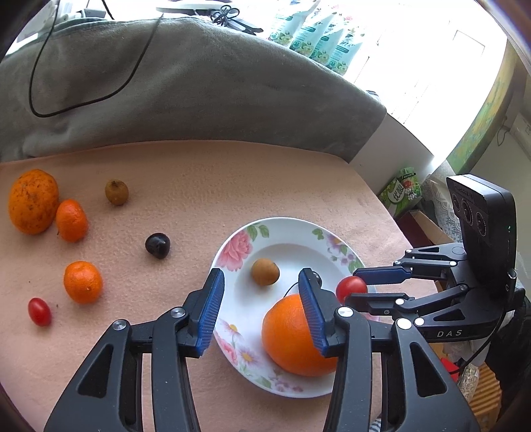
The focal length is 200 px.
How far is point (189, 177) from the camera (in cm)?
25.0
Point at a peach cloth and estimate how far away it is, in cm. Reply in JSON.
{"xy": [192, 191], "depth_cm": 23.9}
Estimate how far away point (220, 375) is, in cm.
12.5
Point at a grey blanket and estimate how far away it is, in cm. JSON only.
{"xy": [203, 81], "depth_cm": 20.3}
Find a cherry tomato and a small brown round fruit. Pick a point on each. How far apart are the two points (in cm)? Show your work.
Cherry tomato: pixel (352, 284), depth ≈ 16.4 cm
Small brown round fruit: pixel (264, 270), depth ≈ 17.7 cm
Offset in the image plane ≈ 8.0 cm
Depth offset = 17.7 - 16.4 = 1.3 cm
Distance = sqrt(offset in the image plane^2 + depth offset^2) = sqrt(8.0^2 + 1.3^2) = 8.1 cm
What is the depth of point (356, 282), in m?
0.16
